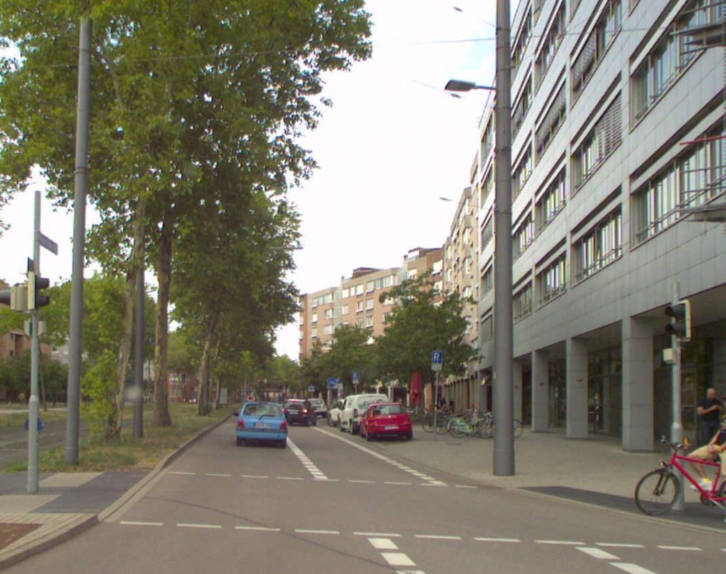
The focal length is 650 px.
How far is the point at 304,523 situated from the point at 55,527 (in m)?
3.03

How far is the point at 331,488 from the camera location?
11.3 metres

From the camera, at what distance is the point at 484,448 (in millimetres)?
20799

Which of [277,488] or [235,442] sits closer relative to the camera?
[277,488]

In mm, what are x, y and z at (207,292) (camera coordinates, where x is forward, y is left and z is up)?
(41156, 10162, -317)

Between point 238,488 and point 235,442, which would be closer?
point 238,488

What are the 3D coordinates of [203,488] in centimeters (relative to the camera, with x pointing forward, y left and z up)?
(1017, 264, -325)

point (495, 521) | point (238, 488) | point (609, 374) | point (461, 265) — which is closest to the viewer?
point (495, 521)

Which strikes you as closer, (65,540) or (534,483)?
(65,540)

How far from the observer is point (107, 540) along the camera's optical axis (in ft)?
20.5

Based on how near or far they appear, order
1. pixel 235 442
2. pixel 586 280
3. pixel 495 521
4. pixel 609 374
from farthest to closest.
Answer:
pixel 609 374
pixel 586 280
pixel 235 442
pixel 495 521

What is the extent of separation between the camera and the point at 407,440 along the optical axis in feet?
81.5

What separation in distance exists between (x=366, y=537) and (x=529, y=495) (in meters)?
5.73

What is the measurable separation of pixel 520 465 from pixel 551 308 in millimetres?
13352

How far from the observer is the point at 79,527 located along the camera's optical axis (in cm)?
648

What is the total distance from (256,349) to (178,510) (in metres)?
69.7

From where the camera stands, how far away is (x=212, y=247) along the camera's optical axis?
890 inches

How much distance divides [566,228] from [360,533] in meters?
21.5

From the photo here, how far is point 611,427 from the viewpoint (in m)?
29.0

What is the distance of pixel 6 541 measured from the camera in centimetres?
562

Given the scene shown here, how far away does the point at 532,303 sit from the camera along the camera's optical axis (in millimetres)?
33734

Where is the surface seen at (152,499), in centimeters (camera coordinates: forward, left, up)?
(885, 308, -304)

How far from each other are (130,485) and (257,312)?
34.7 meters
